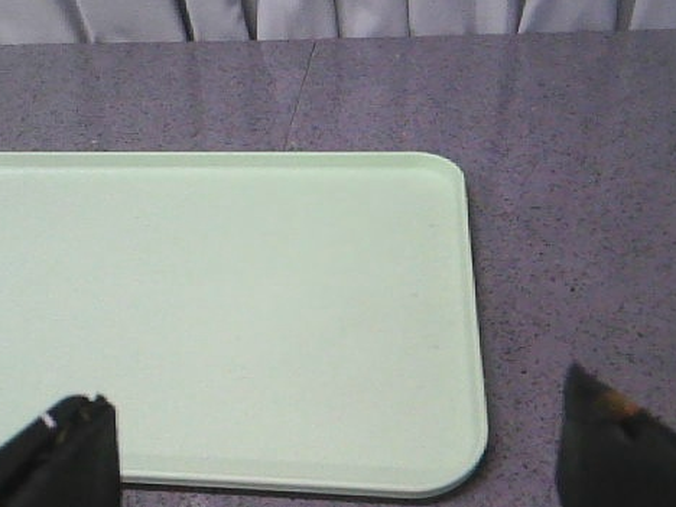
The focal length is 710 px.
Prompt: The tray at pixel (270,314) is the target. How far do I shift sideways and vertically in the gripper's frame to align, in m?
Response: left: 0.031 m and down: 0.102 m

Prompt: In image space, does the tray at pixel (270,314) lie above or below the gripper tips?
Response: above

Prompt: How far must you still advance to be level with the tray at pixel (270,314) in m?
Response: about 0.256 m

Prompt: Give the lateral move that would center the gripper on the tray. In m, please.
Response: left: 0.031 m

